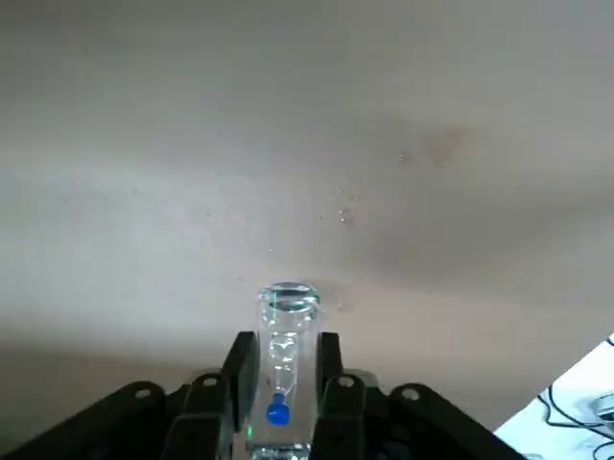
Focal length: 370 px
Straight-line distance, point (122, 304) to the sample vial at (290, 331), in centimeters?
roughly 34.3 cm

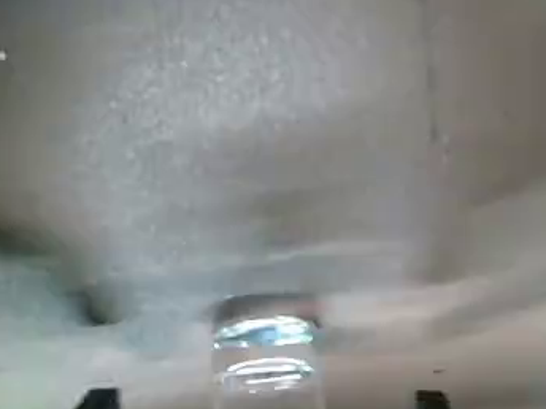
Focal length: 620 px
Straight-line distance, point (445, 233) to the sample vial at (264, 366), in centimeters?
roughly 5.6 cm

